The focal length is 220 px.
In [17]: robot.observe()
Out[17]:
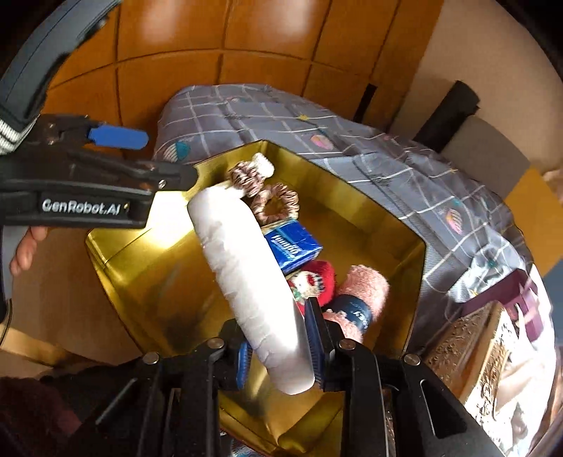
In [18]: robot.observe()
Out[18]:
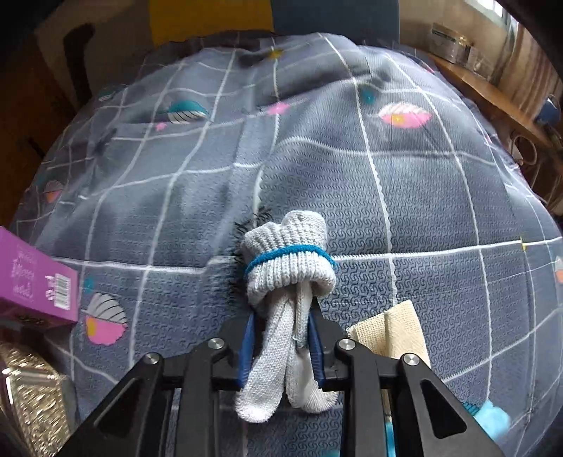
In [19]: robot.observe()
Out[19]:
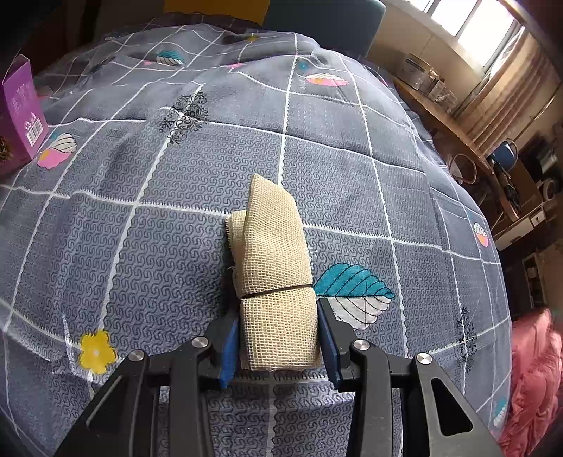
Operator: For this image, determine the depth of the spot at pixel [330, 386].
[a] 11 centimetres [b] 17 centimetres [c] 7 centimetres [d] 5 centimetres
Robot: a
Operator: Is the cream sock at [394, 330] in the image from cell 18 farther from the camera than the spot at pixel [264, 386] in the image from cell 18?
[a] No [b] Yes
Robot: b
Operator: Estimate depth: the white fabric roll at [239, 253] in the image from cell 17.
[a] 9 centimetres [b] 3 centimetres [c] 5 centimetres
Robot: a
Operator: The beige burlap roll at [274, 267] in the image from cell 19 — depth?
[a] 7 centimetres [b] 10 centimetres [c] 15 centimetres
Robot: b
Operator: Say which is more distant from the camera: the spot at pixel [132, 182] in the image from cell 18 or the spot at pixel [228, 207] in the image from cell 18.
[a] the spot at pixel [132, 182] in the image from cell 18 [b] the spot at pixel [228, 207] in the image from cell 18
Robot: a
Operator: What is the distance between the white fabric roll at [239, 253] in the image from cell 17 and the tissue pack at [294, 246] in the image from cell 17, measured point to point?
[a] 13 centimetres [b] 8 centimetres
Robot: a
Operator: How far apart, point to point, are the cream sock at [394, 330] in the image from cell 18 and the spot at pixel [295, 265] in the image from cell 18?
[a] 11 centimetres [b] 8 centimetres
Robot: b
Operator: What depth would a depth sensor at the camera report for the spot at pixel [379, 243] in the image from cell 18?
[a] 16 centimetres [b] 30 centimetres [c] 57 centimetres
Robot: a
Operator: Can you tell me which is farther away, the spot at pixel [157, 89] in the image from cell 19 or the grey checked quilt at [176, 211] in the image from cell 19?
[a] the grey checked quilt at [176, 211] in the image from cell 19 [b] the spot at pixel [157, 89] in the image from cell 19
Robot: b
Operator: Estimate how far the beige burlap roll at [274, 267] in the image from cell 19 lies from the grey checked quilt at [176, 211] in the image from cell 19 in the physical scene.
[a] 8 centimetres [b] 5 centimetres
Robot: a
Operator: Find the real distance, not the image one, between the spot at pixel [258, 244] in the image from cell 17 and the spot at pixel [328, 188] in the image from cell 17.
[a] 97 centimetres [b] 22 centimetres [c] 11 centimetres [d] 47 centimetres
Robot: b
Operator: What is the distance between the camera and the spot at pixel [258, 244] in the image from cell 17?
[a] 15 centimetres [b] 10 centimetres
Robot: b
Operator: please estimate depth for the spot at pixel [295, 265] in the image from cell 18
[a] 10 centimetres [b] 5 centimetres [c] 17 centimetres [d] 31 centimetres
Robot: a
